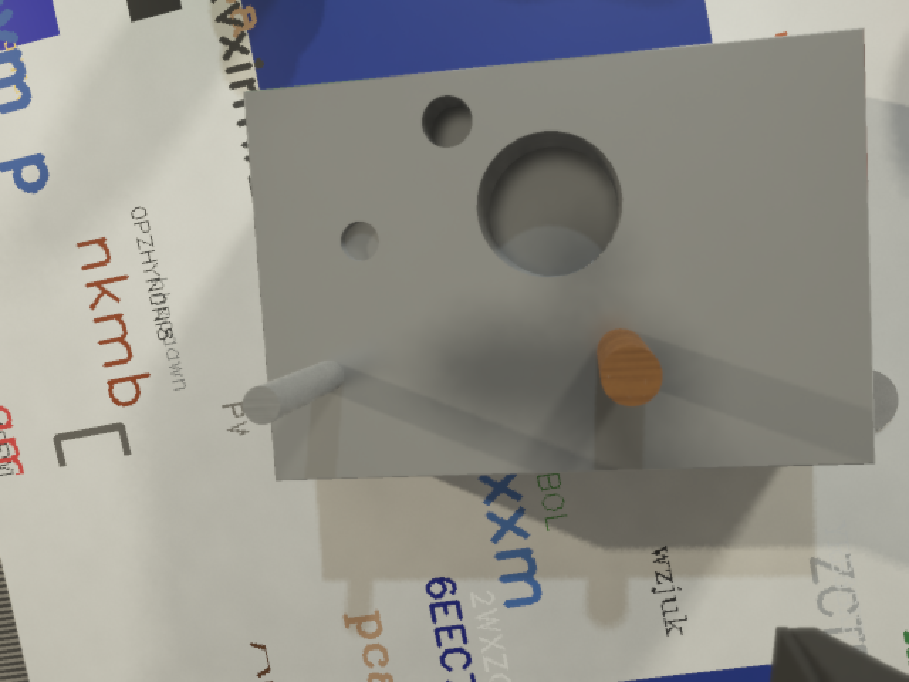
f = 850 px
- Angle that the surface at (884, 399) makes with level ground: 0 degrees
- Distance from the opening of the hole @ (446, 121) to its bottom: 1.8 cm
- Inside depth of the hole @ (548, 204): 3.5 cm
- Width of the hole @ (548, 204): 4.3 cm
